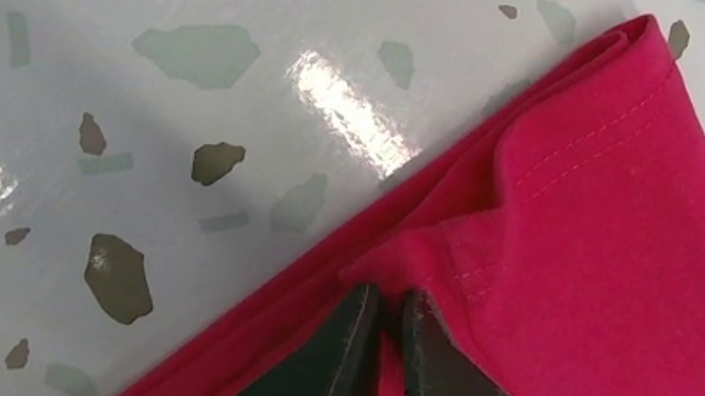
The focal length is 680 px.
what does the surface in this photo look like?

it's a shiny pale surface with scattered brown and grey-green flecks, a bit like terrazzo.

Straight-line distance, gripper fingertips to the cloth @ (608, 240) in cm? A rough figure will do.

7

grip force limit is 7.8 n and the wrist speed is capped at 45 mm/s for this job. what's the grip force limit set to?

7.8 n

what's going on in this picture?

a pair of dark gripper fingers is at a folded piece of pinkish-red fabric lying on a pale, speckled surface.

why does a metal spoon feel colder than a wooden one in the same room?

metal conducts heat away from your hand faster than wood does.

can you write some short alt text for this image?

dark gripper tips over folded, stitched red fabric on a glossy speckled surface.

